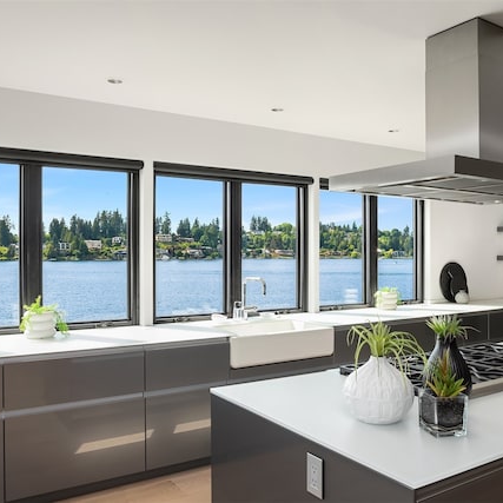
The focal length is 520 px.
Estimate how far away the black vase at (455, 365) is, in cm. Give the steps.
Edges: (425, 366), (472, 385)
Real size: about 19.7 cm
Size in the image = sqrt((472 - 425)^2 + (385 - 366)^2) = 51 px
Depth = focal length * real size / size in the image = 520 * 19.7 / 51 = 200.9 cm
